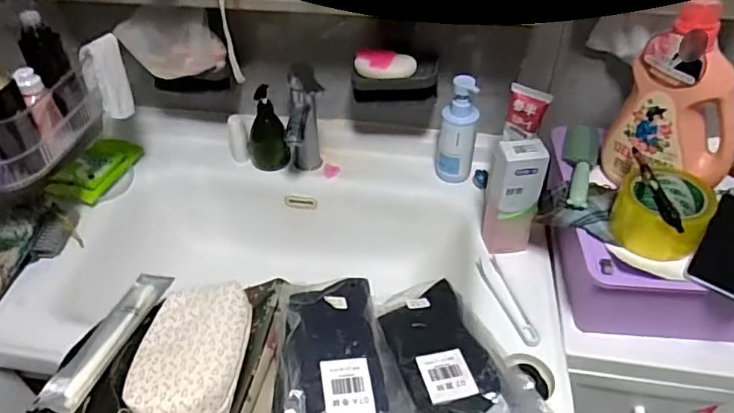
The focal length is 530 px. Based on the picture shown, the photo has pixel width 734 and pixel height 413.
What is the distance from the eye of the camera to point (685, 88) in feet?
1.966

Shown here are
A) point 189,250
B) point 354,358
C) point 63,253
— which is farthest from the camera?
point 189,250

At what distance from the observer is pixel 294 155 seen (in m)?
0.947

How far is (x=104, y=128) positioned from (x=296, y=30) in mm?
412

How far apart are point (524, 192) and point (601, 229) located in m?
0.108

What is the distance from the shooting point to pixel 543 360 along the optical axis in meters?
0.649

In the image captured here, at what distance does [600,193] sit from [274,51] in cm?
59.3

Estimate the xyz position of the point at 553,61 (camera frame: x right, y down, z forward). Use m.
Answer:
(0.289, -0.224, 0.825)

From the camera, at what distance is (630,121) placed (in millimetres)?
668

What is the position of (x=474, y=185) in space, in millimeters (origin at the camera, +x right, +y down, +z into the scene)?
(181, -36, 896)

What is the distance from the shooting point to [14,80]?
622 mm

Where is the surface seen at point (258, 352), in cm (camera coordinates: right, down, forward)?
(-13.0, 17.4, 63.8)

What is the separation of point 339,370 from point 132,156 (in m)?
0.638

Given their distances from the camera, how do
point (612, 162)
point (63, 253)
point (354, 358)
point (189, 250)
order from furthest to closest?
point (189, 250)
point (63, 253)
point (612, 162)
point (354, 358)

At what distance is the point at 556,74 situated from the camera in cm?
83.3

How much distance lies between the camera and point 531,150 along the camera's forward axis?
2.268ft

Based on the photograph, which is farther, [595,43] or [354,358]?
[595,43]

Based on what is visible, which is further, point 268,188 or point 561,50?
point 268,188

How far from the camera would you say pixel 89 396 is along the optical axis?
1.976 feet

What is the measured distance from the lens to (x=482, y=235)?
799 mm

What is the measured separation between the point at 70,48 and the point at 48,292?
0.357 m

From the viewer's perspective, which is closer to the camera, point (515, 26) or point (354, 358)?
point (354, 358)

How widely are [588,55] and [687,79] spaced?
230 millimetres
